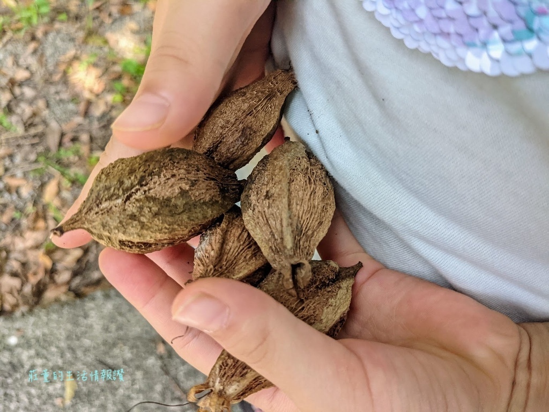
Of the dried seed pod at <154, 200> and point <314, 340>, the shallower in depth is point <314, 340>.
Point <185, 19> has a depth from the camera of 174 millimeters.
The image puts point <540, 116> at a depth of 157 millimeters.
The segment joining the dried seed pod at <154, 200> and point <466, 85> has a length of 84 millimeters.
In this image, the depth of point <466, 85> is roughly 162 millimeters.
